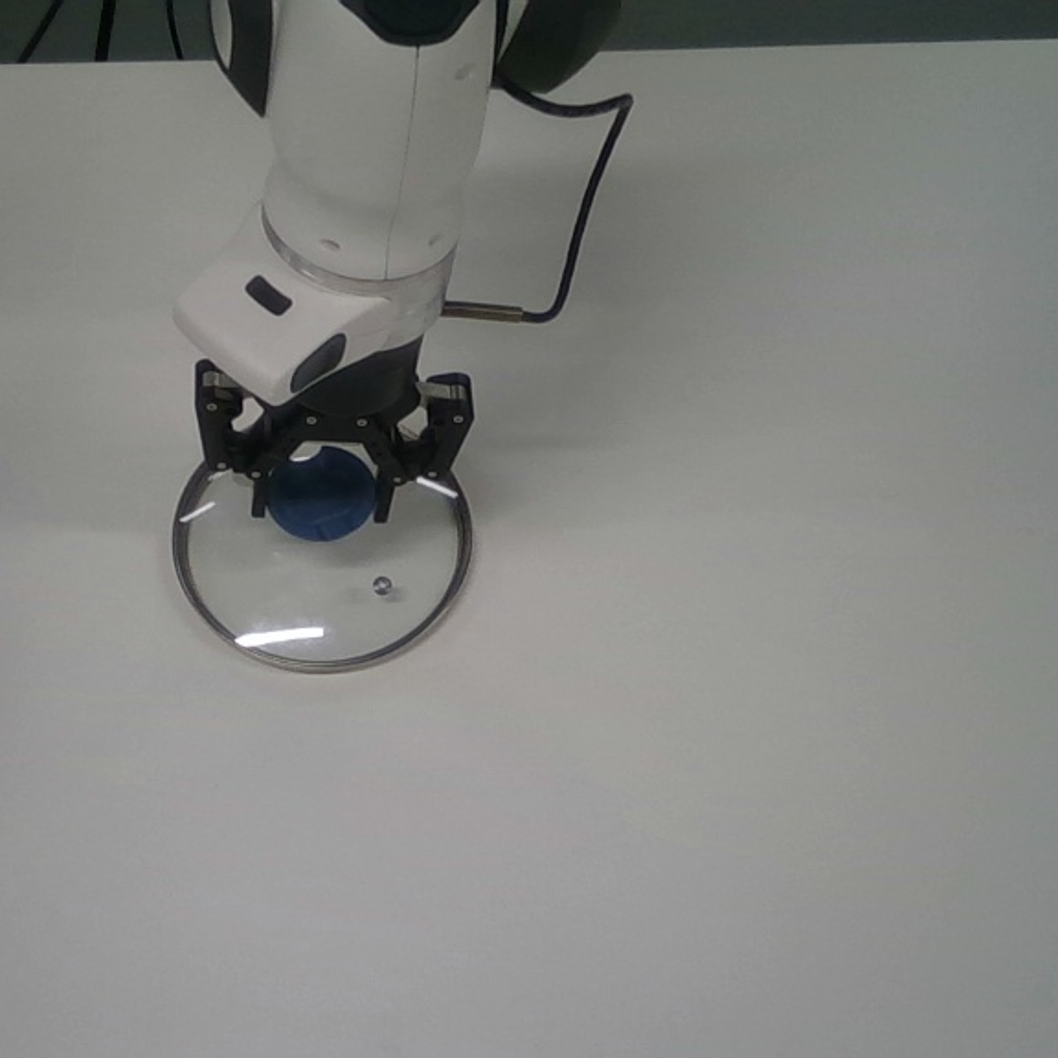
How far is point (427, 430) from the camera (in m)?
0.871
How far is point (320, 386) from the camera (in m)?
0.767
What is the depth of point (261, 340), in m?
0.696
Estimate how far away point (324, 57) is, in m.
0.612
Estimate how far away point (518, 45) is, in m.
0.710
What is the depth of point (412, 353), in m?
0.768
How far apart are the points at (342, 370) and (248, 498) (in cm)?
15.3
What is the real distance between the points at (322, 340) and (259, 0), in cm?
13.6
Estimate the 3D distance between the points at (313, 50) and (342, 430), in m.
0.248
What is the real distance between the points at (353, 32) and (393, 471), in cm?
29.7
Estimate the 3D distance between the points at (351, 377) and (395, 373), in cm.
2.2
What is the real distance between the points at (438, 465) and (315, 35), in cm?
29.0
